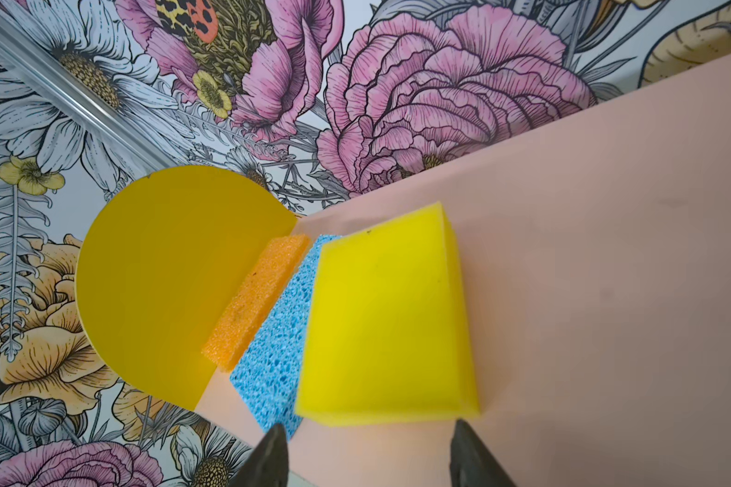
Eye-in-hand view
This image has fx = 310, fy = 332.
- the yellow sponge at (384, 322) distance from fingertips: 4.6 cm
